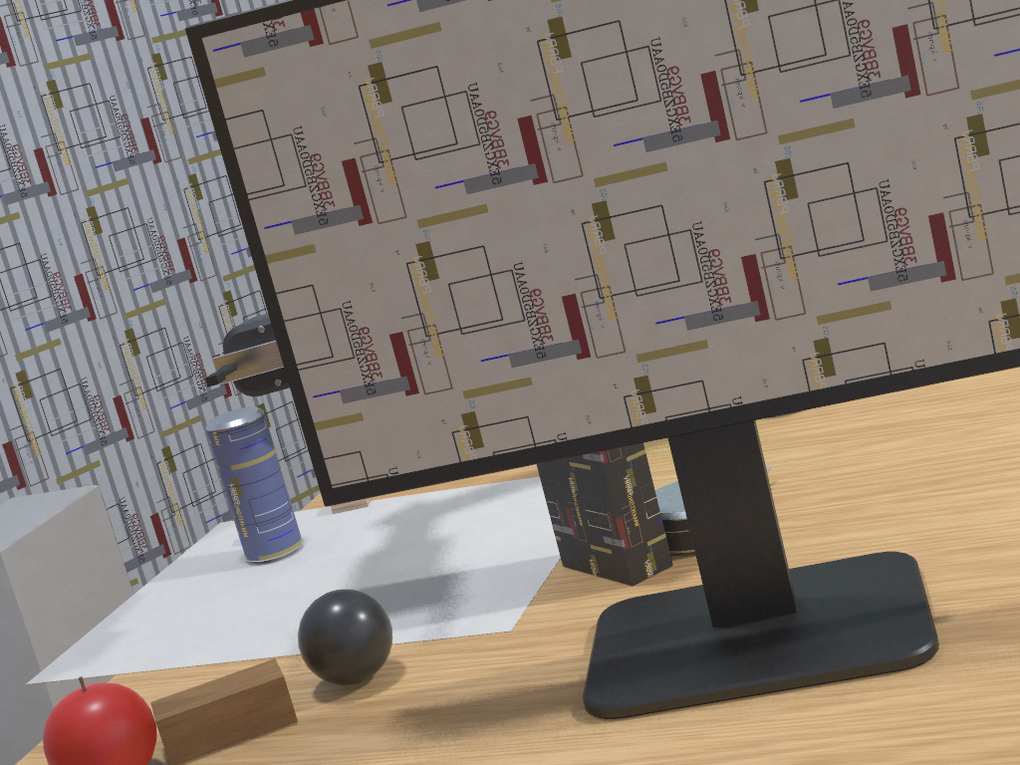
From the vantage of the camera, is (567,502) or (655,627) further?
(567,502)

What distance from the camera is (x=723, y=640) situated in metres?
1.067

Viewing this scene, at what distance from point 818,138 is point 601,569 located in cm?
40.4

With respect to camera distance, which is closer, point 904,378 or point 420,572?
point 904,378

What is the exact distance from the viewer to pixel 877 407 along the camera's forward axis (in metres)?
1.488

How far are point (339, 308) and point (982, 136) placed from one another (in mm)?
404

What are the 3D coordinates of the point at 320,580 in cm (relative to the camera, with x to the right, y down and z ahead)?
(-16.0, 16.7, 141.3)

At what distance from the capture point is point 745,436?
41.47 inches

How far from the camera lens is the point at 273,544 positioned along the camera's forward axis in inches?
58.53

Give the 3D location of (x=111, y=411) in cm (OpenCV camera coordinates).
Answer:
(-94.4, 7.0, 395.4)

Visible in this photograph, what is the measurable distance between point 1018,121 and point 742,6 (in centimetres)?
17.3

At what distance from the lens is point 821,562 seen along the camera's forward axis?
1178mm

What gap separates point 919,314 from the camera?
1.008 meters

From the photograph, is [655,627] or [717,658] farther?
[655,627]

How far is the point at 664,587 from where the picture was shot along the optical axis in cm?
120.6

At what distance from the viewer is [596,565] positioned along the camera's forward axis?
125.5cm

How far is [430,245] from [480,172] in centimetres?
5.6
